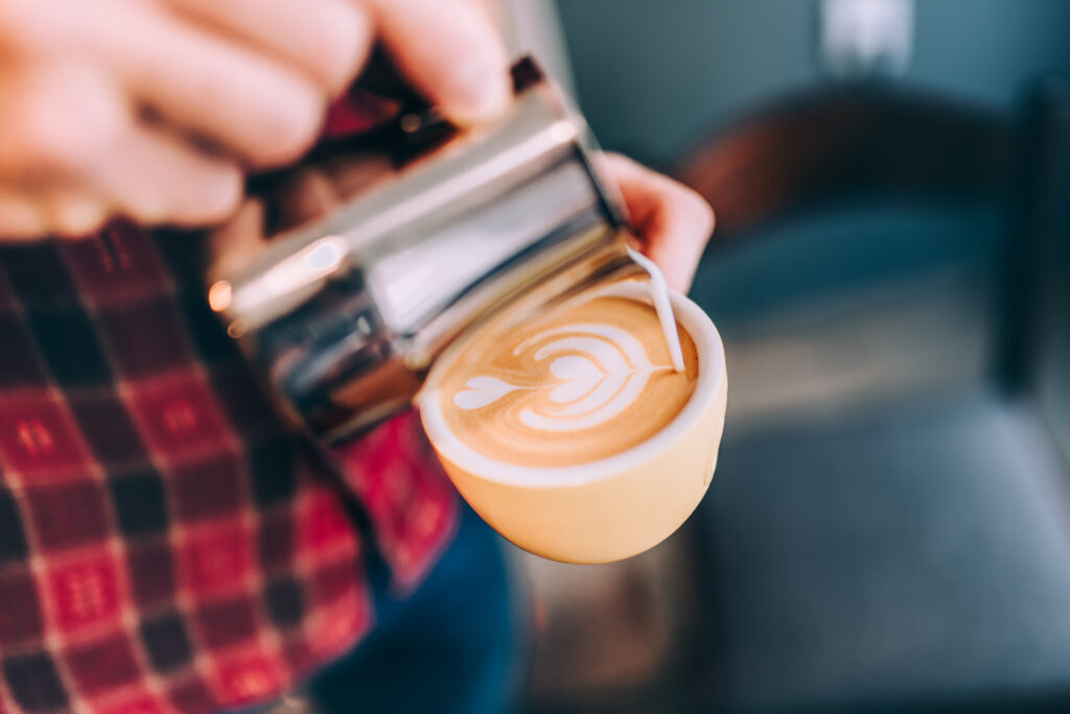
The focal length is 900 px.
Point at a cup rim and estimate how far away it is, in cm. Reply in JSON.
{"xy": [608, 462], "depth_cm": 25.6}
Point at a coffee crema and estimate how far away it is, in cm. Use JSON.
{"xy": [566, 384], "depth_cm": 29.1}
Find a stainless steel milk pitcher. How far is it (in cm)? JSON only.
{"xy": [415, 255], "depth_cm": 27.2}
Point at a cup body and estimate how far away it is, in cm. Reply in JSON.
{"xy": [606, 484], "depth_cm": 25.1}
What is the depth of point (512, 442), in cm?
27.6
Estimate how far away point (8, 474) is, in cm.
31.9
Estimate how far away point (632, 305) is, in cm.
30.8
